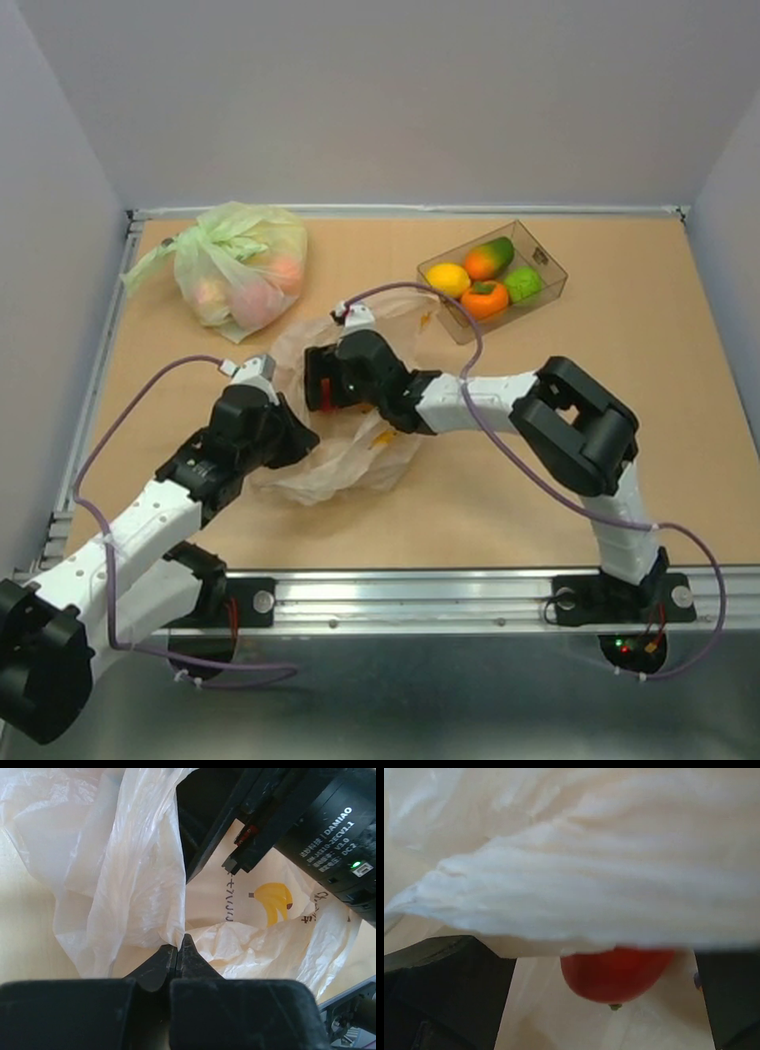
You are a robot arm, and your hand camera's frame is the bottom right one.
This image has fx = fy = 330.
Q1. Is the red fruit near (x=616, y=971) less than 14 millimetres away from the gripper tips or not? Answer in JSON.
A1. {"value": false}

